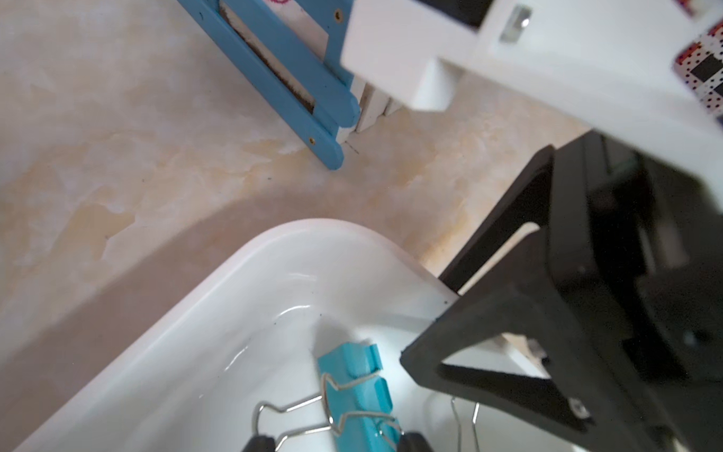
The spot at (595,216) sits 9.0 centimetres from the camera.
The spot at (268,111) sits 26.1 centimetres from the camera.
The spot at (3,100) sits 20.4 centimetres from the camera.
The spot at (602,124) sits 7.9 centimetres from the camera.
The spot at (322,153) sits 24.8 centimetres from the camera.
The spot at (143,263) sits 18.3 centimetres from the camera.
